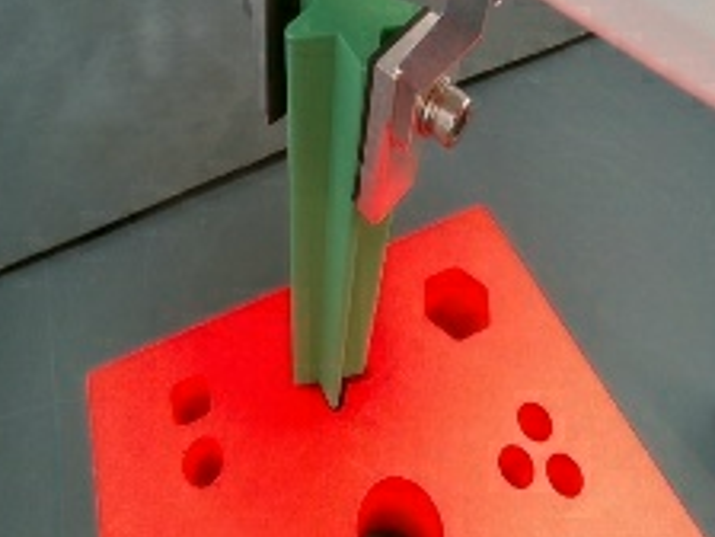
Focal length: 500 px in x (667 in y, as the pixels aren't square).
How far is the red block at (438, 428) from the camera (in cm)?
22.9
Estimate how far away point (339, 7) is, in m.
0.129
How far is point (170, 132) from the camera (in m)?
0.369
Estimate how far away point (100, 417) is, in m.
0.237
